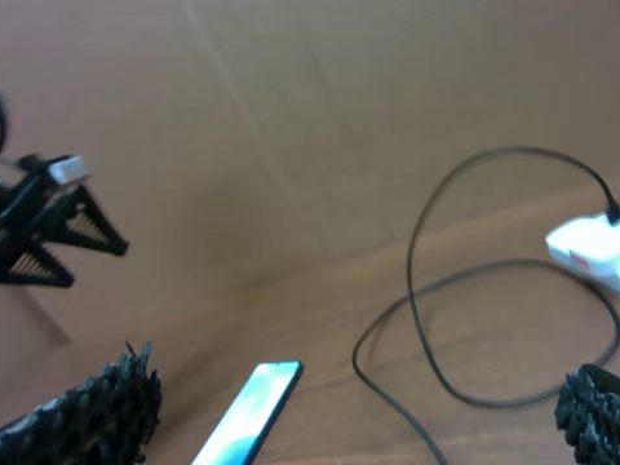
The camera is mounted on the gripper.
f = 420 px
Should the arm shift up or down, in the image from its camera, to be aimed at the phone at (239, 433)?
down
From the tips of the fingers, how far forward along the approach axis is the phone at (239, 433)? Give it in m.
0.24m
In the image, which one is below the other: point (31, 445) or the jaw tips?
point (31, 445)
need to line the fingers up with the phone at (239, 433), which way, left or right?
left
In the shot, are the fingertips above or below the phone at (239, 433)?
above
